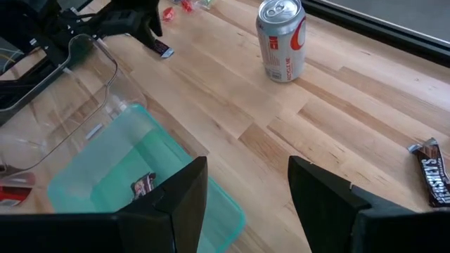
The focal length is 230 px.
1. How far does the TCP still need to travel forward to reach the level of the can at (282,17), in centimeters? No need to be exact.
22 cm
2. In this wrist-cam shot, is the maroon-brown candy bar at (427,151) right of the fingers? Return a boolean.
True
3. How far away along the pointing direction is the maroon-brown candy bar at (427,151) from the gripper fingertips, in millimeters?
157 mm
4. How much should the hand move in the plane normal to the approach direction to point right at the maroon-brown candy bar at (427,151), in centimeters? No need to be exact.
23 cm right; 7 cm down
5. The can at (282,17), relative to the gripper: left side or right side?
Right
